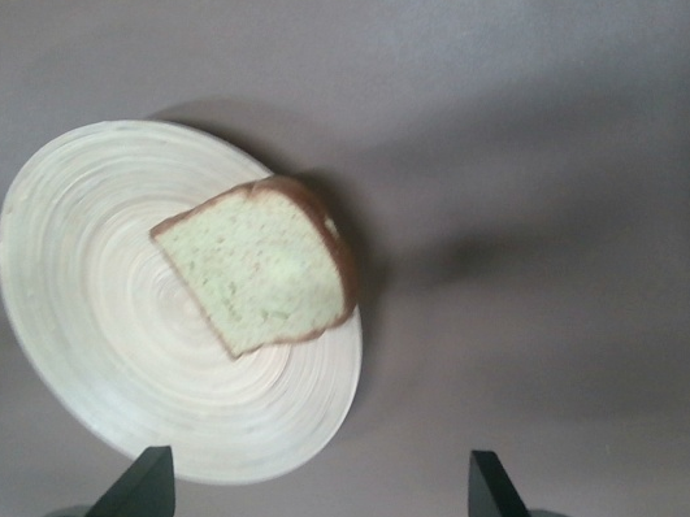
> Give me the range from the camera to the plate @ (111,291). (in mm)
Maybe 425 mm.
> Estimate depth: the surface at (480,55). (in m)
That's 0.295 m.
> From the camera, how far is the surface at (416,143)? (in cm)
32.4 cm, roughly.
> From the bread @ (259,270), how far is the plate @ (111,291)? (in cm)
Close to 16.3 cm.
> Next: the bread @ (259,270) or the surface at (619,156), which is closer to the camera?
The surface at (619,156) is closer to the camera.
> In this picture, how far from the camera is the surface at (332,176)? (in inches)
13.7 in, roughly.
